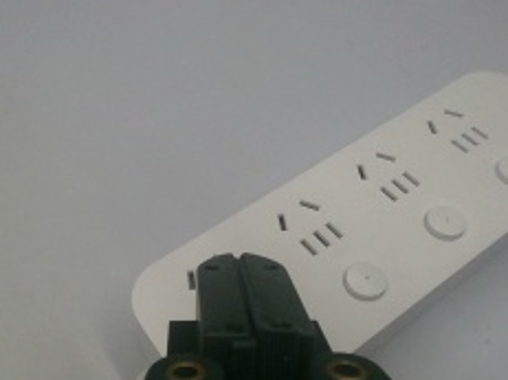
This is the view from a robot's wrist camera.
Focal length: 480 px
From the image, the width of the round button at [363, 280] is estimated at 1.4 cm.
